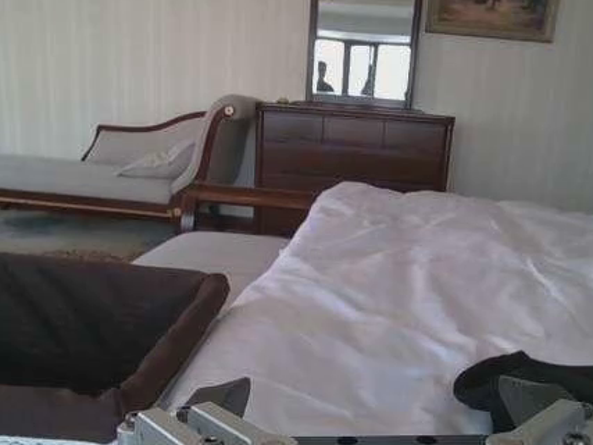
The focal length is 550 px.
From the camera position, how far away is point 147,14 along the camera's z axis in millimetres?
3652

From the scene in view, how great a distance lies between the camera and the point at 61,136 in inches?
152.58

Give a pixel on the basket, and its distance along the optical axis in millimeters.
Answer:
(25, 338), 682 millimeters

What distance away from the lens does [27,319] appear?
2.239ft

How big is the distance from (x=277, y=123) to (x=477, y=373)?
2.810 meters

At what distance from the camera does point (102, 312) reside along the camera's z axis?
0.680 meters

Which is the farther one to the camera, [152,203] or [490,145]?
[490,145]

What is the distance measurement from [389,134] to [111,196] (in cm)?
158.3

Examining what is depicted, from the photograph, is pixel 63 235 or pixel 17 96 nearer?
pixel 63 235

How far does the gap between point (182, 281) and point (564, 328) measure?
47.6cm

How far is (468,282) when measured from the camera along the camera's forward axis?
816mm

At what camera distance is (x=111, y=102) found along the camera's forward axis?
12.420ft

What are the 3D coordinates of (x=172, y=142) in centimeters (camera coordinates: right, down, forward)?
(-77.6, -50.1, 361.0)

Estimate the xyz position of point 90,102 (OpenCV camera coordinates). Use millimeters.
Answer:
(-1343, -784, 3804)

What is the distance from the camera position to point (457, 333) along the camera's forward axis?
0.629 m

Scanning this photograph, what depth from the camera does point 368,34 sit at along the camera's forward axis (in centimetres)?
345.7

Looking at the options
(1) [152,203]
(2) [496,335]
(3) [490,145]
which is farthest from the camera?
(3) [490,145]

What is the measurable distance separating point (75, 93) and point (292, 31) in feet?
4.888
